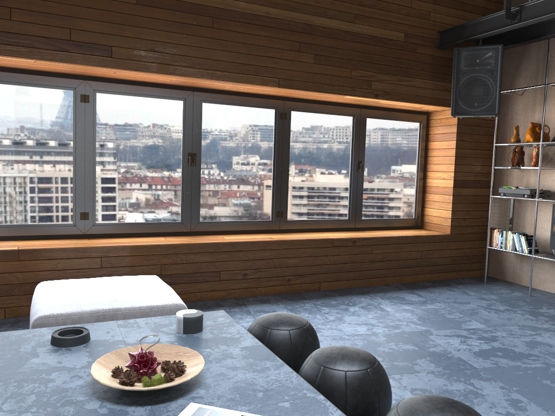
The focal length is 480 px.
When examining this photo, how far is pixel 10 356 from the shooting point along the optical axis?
1.90 metres

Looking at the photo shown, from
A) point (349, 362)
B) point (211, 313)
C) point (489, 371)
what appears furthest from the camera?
point (489, 371)

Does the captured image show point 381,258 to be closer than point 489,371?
No

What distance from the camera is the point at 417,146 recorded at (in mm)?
5804

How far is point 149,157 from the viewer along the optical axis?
4.47 metres

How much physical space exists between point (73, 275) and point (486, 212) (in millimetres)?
4570

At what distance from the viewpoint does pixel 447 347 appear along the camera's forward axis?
337 cm

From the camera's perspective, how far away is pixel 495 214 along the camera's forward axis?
5.42 metres

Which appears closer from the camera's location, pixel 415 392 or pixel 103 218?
pixel 415 392

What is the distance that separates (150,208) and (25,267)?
120cm

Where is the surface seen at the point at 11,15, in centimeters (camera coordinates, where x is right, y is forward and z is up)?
(-194, 350, 139)

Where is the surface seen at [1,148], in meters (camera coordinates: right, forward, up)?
(-2.27, 3.96, 0.48)

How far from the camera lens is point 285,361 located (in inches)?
89.4

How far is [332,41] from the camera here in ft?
15.3

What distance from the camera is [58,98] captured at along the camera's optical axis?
13.5 ft

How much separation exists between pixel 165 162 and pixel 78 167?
761 millimetres

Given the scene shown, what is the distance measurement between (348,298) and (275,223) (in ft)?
3.62

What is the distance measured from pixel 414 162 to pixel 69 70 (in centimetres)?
389

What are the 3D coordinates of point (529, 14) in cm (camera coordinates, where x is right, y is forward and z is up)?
(222, 423, 169)

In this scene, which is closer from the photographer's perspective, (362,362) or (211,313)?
(362,362)

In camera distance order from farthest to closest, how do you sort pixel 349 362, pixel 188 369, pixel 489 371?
pixel 489 371, pixel 349 362, pixel 188 369

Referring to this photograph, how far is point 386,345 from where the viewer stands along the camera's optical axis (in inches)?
133

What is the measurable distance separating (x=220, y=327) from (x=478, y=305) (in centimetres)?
307
